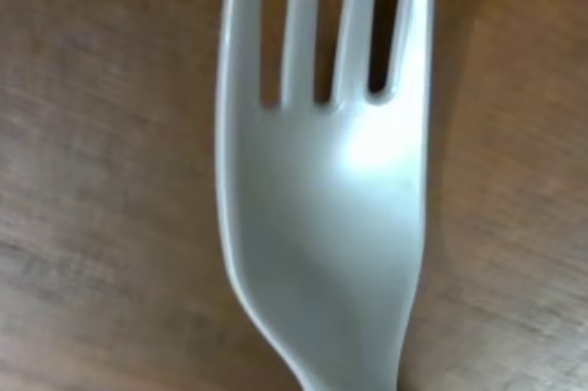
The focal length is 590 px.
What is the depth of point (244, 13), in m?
0.065
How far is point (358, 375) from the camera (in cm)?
8.6
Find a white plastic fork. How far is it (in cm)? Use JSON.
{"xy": [320, 164], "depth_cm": 7.2}
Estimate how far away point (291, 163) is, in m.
0.072
